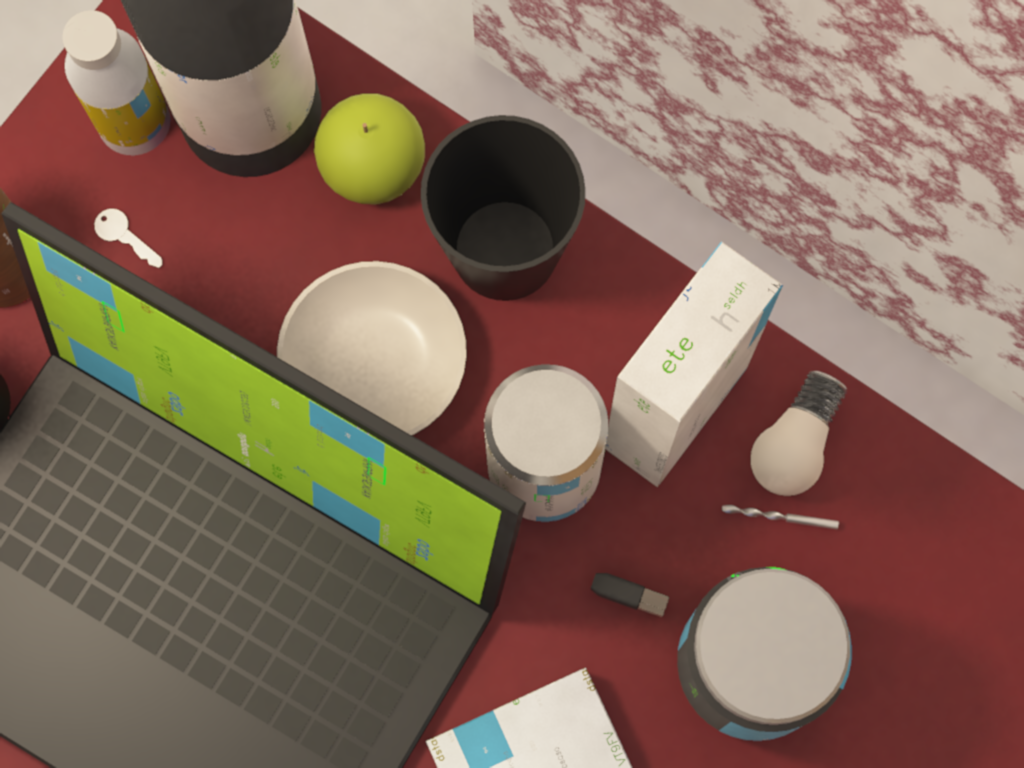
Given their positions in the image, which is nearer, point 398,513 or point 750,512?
point 398,513

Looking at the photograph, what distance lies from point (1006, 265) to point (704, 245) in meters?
0.413

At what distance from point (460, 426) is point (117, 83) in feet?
0.918

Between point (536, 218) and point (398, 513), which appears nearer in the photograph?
point (398, 513)

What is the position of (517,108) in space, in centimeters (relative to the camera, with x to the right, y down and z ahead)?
(0.6, -29.2, 213.5)

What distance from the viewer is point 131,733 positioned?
3.744 feet

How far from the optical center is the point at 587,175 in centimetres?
211.7

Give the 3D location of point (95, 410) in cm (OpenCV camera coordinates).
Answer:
(-24.5, 1.6, 118.5)

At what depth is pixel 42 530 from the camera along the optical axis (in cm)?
116.8

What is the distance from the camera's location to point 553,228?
3.959ft

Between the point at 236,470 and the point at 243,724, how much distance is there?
0.482 ft

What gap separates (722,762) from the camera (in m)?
1.147

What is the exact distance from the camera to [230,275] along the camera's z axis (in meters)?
1.217

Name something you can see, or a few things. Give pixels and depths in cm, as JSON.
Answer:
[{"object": "jar", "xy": [764, 654], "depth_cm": 106.5}, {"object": "bulb", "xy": [798, 438], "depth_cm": 115.1}]

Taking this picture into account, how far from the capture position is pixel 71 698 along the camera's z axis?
1.146 m

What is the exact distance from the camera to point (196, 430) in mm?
1162

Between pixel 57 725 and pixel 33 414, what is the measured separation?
0.183 meters

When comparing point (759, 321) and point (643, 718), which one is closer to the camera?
point (759, 321)
